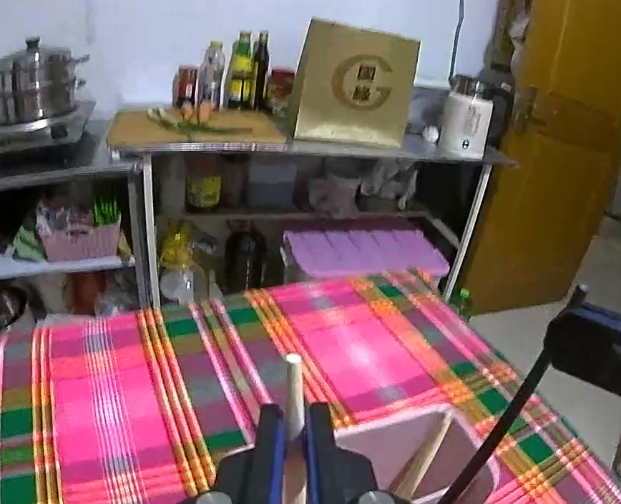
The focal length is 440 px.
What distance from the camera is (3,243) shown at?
1.007 metres

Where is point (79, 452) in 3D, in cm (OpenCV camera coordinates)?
(-20.3, 17.2, 31.9)

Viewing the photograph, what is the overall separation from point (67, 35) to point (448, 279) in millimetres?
1531

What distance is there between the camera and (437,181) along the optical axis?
5.317 ft

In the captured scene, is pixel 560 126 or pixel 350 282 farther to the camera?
pixel 560 126

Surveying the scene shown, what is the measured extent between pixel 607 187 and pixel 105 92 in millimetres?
2103

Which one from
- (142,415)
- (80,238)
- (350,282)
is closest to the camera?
(142,415)

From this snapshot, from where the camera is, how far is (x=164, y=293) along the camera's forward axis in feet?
4.340

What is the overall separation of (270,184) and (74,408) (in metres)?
1.174

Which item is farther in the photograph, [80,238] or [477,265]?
[477,265]

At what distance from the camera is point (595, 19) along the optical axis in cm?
119.9

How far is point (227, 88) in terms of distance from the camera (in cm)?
135.6

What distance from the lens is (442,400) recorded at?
17.12 inches

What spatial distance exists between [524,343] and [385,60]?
1.269 m

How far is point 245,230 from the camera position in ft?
5.156

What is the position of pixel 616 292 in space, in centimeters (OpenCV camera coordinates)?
(187.2, 18.9, 221.0)

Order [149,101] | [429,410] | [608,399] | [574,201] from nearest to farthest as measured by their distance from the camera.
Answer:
[429,410] < [149,101] < [608,399] < [574,201]

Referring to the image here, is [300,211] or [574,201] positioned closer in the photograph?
[300,211]

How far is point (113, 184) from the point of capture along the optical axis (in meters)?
1.045

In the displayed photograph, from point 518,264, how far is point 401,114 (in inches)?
36.45

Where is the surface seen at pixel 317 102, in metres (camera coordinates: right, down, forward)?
(0.019, -0.381, 1.074)

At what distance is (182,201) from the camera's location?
54.87 inches

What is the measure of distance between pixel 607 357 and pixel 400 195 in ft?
5.143
